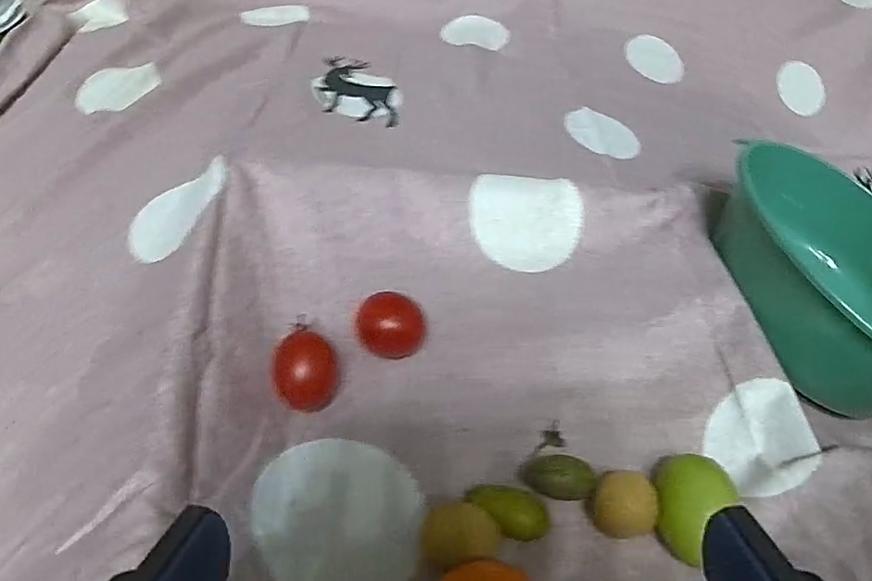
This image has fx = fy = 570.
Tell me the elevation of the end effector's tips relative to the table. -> 8.0 cm.
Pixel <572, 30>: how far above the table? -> 2.4 cm.
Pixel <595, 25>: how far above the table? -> 3.3 cm.
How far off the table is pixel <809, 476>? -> 3.3 cm.
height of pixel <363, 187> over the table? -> 2.1 cm.
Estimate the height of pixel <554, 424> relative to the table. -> 0.0 cm.
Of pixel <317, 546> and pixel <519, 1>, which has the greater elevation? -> Pixel <519, 1>.
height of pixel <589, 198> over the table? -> 2.4 cm.
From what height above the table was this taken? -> 20.1 cm.
